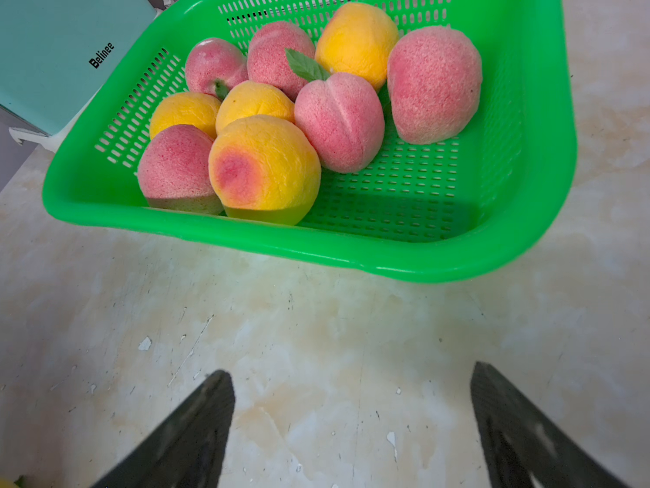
Q1. which direction should the robot hand go, and how much, to face the green basket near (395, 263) straight on
Reply in plain English.
A1. 1.8 centimeters to the right and 1.2 centimeters up to line up with the green basket.

Q2. What is the projected distance from the fingertips to the green basket along the approach direction? Tell me briefly.
A2. 4.8 centimeters ahead.

